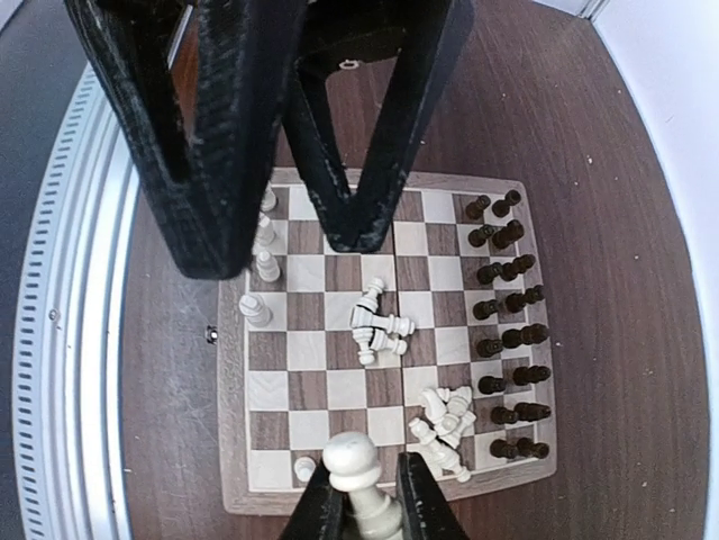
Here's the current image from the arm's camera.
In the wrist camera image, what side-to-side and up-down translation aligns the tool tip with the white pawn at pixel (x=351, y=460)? Left 0 inches, up 1 inch.
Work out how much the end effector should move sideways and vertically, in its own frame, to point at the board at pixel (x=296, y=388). It's 2 inches to the left and 4 inches down.
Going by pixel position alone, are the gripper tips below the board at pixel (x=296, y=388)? Yes.
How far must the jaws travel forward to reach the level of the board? 6 inches.
